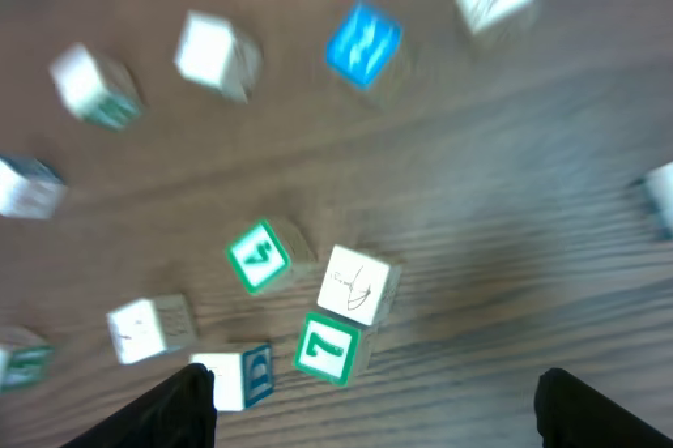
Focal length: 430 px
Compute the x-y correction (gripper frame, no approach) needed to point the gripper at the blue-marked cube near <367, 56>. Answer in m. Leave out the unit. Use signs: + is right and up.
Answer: -0.009, 0.064
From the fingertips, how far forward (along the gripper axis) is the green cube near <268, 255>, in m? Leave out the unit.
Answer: 0.118
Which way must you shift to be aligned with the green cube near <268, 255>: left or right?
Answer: left
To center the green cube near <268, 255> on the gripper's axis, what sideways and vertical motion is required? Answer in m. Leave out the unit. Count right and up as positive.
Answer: -0.060, -0.028
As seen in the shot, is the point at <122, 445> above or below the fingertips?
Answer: below
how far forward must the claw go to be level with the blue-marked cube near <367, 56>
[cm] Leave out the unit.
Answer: 14.6
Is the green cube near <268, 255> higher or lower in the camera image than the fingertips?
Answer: higher
